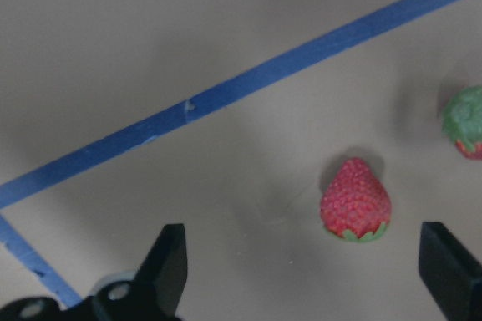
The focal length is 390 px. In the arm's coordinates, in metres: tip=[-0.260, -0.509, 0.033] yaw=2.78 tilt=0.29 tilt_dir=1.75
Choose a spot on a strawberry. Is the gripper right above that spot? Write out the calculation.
Strawberry: at (355, 211)
Going straight down, the gripper lands at: (289, 191)
Gap right in the picture ≈ 0.024 m
Gap up in the picture ≈ 0.004 m
Picture right, in the arm's axes = (cos(yaw), sin(yaw)) = (cos(2.78), sin(2.78)) = (-0.935, 0.354)
Picture up, in the arm's axes = (-sin(yaw), cos(yaw)) = (-0.354, -0.935)
Move = gap right * picture right + gap up * picture up = 0.024 * (-0.935, 0.354) + 0.004 * (-0.354, -0.935) = (-0.024, 0.005) m
Target = tip + move = (-0.260, -0.509) + (-0.024, 0.005) = (-0.284, -0.504) m
Distance to move = sqrt((-0.024)^2 + 0.005^2) = 0.025 m
Lined up (within 0.02 m)? 0.025 >= 0.02, so no
